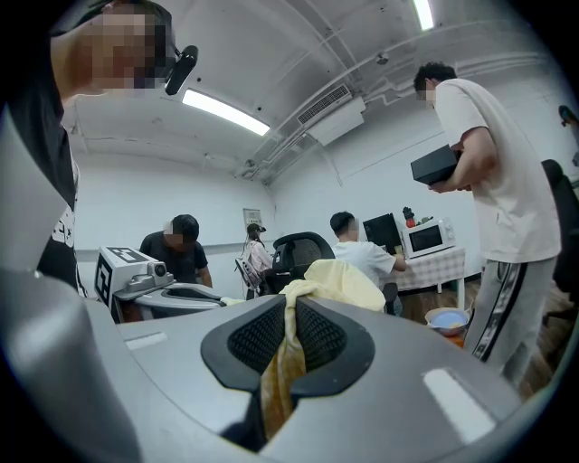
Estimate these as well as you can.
Operator: please estimate depth for the spot at pixel [384, 230]
Robot: 1.48 m
Operator: So is the spot at pixel [354, 191] further from the camera than 4 m, would you say?
Robot: no
Operator: Give an estimate of the distance between the spot at pixel [354, 191] and the spot at pixel [207, 128].
Robot: 2.79 m
